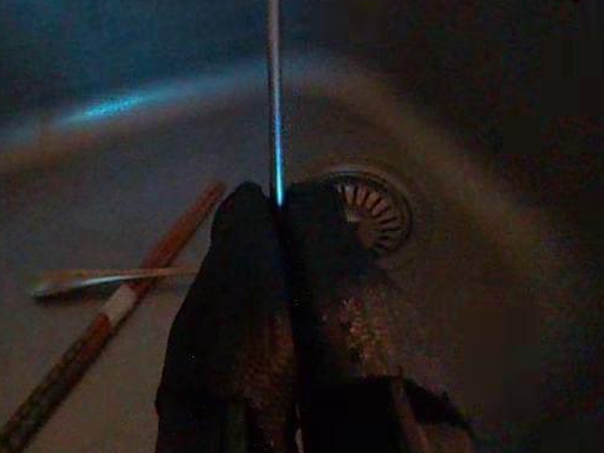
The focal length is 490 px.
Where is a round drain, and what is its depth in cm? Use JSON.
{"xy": [379, 214], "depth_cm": 36.2}
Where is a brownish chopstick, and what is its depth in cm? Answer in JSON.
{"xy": [62, 377], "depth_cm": 28.0}
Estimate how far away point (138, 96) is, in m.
0.403
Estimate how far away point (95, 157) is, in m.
0.383
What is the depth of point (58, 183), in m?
0.369
